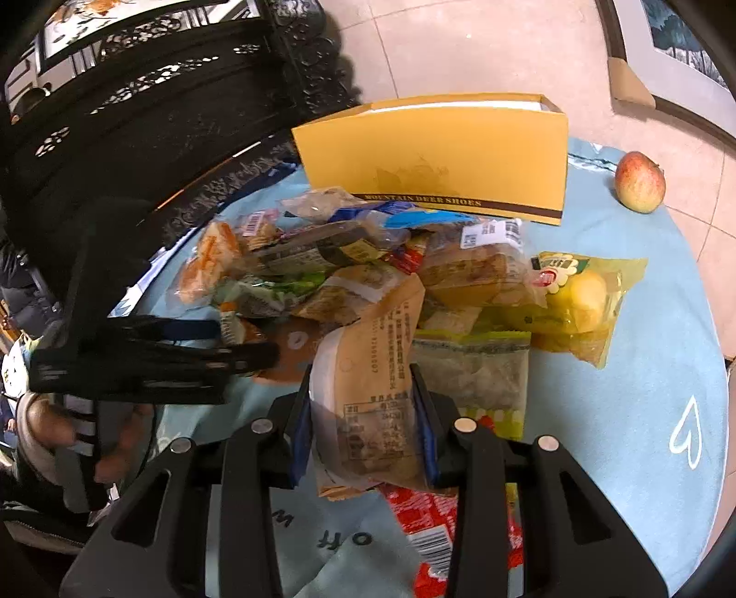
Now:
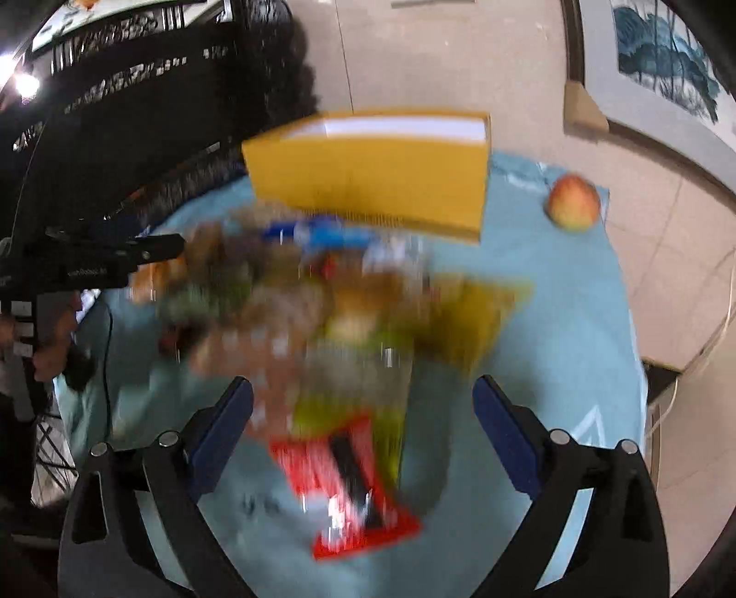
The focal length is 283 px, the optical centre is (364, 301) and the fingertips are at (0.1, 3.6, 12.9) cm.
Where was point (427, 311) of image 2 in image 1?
[543, 294]
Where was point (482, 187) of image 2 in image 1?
[563, 164]
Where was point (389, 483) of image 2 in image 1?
[510, 505]
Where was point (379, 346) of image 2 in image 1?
[488, 337]
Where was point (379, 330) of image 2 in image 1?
[484, 319]
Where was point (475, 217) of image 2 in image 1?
[556, 197]
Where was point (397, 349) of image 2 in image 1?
[508, 339]
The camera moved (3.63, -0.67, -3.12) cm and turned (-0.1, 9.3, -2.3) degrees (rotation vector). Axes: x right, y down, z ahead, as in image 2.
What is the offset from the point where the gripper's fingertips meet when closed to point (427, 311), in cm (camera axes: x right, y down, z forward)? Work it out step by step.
Same point in image 1: (543, 294)
Lens distortion: too large to triangulate
Estimated depth ≈ 18.4 cm
Right of the camera = (x - centre x) × depth / focal length = (427 - 364) × 18.4 / 283 = 4.1 cm
Down from the camera = (y - centre y) × depth / focal length = (311 - 301) × 18.4 / 283 = 0.7 cm
From the fingertips = (right, down, depth) - fingertips = (4.1, 0.7, 18.4) - (0.1, 3.6, 12.9) = (4.0, -2.9, 5.5) cm
Between the fingers? no
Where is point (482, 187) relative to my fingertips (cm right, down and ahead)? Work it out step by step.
Same point in image 1: (563, 164)
Lens distortion: too large to triangulate
Estimated depth ≈ 24.8 cm
Right of the camera ≈ 11.7 cm
Down from the camera ≈ -11.3 cm
From the fingertips = (right, down, depth) - fingertips = (11.7, -11.3, 24.8) - (0.1, 3.6, 12.9) = (11.6, -14.9, 11.9) cm
Between the fingers? no
